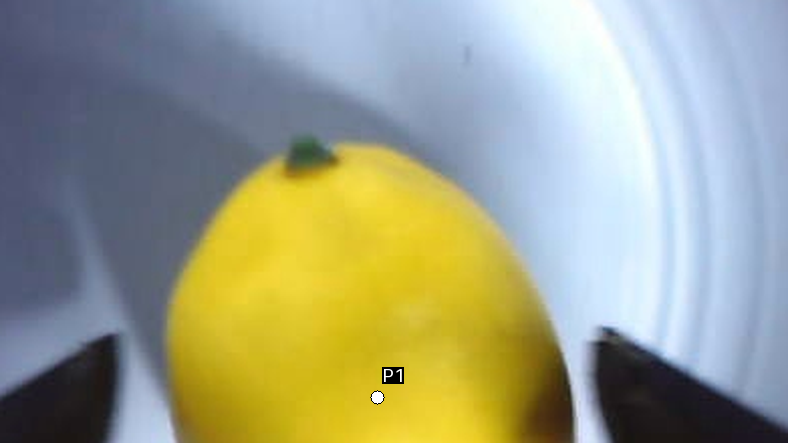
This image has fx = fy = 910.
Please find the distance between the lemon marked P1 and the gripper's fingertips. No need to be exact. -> 20 mm
